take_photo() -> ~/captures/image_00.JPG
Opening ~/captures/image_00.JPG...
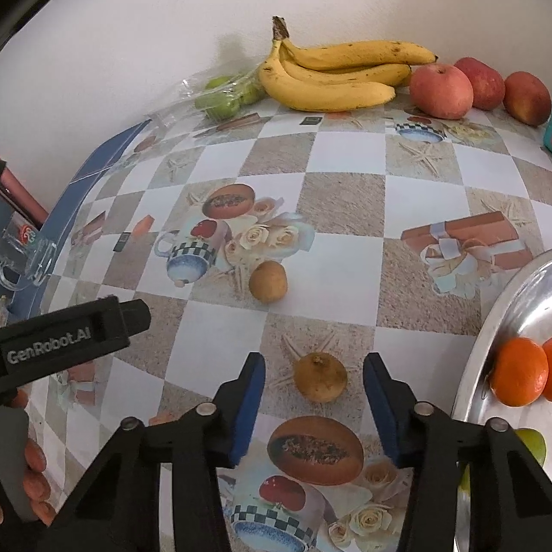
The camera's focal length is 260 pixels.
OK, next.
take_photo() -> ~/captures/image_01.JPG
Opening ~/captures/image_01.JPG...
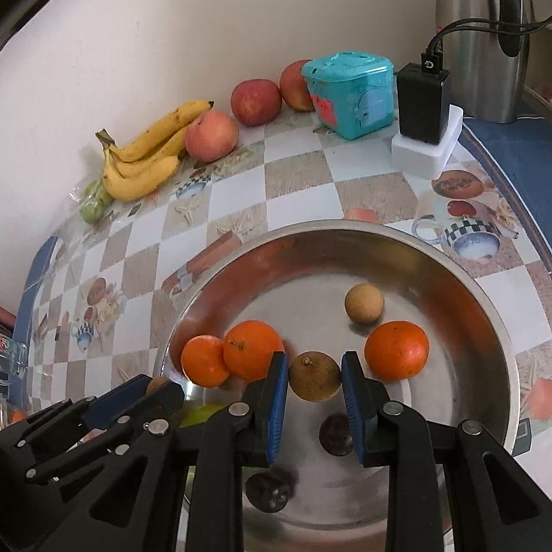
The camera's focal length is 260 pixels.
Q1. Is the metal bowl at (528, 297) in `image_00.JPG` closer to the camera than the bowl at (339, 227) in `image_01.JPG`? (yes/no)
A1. Yes

